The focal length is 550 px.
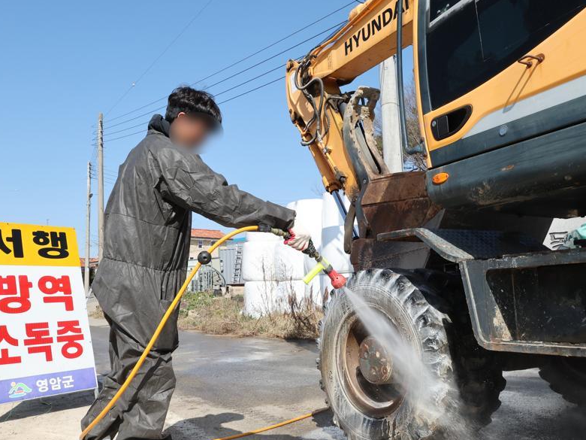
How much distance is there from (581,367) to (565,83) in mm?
2421

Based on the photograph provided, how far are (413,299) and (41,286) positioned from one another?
3.83m

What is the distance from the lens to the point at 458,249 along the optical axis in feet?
10.5

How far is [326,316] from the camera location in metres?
4.16

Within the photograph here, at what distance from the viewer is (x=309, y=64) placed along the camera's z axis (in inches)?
229

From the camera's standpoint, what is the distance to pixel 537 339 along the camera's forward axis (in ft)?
9.34

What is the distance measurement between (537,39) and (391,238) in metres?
1.58

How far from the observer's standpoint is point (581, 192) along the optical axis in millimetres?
2687

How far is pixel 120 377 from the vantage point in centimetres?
291

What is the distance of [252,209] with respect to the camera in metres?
2.93

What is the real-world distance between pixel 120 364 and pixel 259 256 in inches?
469

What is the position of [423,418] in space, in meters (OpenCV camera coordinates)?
(0.76, 1.15, 3.09)

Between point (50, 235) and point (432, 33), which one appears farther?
point (50, 235)

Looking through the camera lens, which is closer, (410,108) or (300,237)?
(300,237)

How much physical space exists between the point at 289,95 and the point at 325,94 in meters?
0.74

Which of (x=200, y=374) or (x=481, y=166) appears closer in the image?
(x=481, y=166)

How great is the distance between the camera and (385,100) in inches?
390

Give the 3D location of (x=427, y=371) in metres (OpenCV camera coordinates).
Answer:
(0.78, 0.88, 3.10)

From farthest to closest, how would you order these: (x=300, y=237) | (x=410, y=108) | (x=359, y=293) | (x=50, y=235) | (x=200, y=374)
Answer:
(x=410, y=108)
(x=200, y=374)
(x=50, y=235)
(x=359, y=293)
(x=300, y=237)

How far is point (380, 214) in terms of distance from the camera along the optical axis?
4267mm

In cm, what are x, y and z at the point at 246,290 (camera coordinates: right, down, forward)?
(-121, 186, 1455)

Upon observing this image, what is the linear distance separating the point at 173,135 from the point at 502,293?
82.5 inches

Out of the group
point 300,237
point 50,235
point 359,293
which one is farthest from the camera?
point 50,235
